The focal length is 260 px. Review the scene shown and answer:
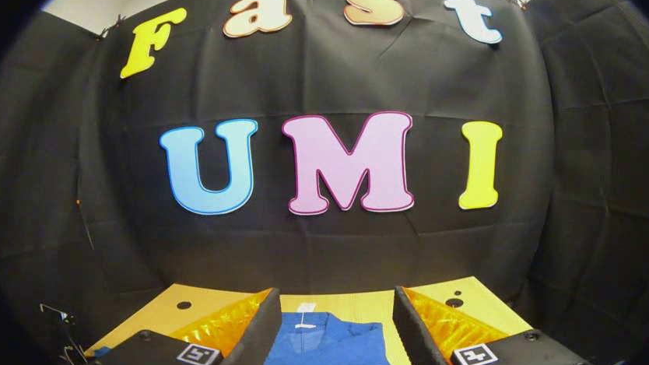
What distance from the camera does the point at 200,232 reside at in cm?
73.3

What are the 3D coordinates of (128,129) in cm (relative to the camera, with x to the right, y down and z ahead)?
(-66.5, -20.6, 63.0)

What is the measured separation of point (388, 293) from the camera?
0.73 m

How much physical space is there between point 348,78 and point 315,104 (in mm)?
132

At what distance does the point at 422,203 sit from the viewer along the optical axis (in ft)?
2.34

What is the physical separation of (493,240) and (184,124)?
1.16 metres

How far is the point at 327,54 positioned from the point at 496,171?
0.69 m

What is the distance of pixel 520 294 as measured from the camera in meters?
0.75

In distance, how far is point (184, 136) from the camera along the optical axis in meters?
0.69

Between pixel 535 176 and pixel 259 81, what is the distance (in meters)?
1.03

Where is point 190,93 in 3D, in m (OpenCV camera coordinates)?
(-0.447, -0.335, 0.691)

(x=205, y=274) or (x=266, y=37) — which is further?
(x=205, y=274)

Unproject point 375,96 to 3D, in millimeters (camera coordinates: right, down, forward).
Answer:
(147, -287, 676)

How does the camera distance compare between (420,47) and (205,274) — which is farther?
(205,274)

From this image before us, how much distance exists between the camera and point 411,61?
654mm

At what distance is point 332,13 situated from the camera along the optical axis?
646 mm

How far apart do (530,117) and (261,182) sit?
97.5 cm

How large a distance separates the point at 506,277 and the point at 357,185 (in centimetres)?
77.8

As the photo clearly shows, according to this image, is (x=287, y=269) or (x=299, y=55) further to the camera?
(x=287, y=269)

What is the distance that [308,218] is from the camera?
73.3 centimetres

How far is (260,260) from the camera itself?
0.76 meters
